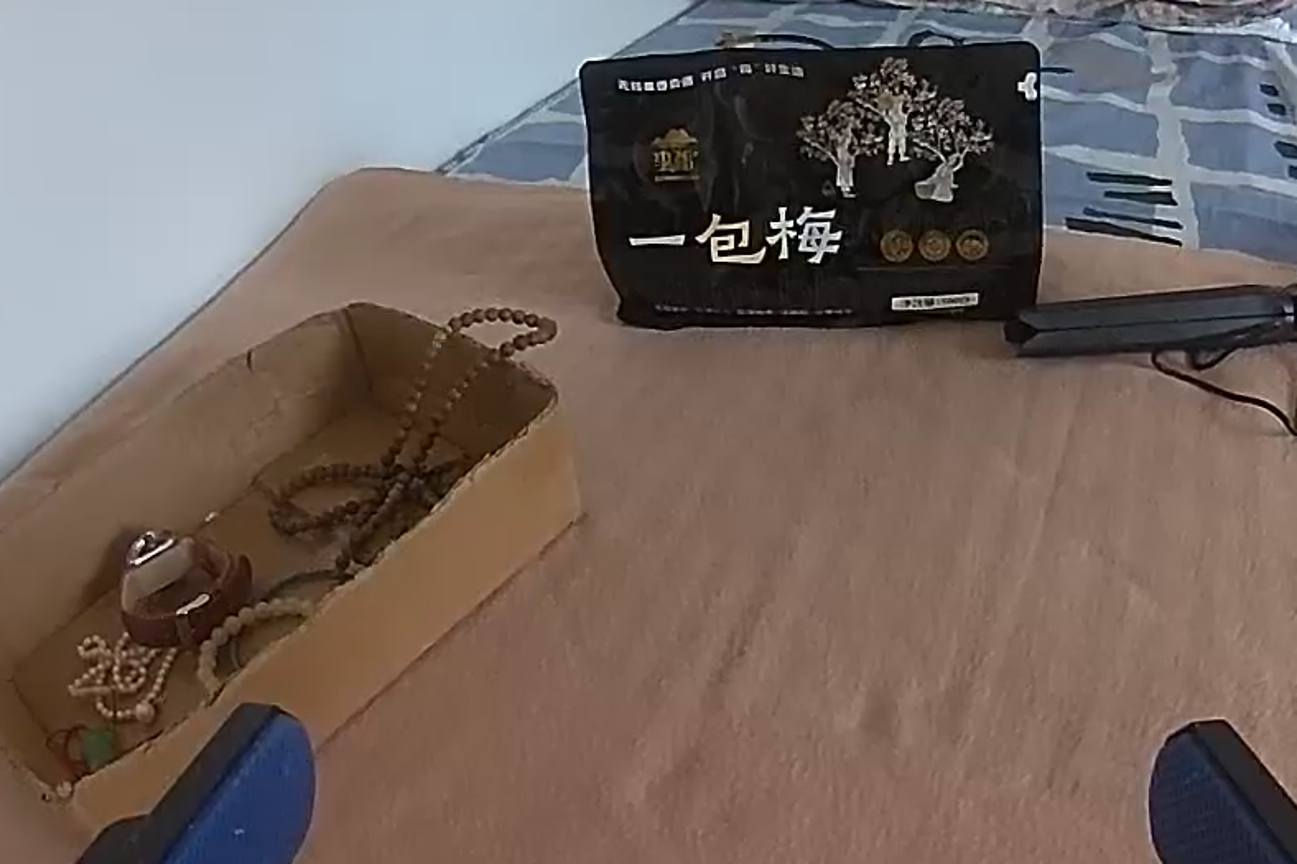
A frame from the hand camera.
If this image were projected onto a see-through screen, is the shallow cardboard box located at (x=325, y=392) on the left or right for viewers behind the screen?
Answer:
Right.
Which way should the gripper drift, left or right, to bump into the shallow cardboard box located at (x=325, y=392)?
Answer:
Left.
